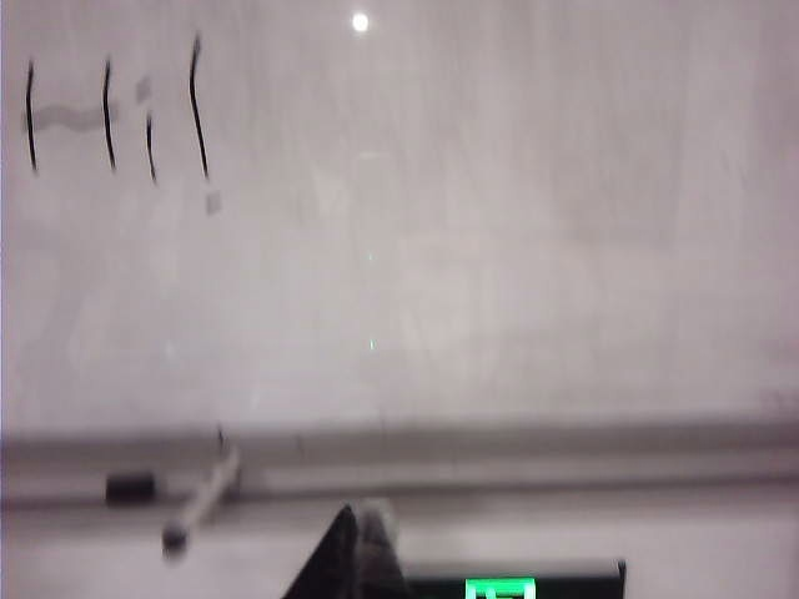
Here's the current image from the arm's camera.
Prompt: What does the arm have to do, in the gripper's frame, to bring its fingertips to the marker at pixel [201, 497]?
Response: 13.6 cm to the left, 23.9 cm down, 19.6 cm forward

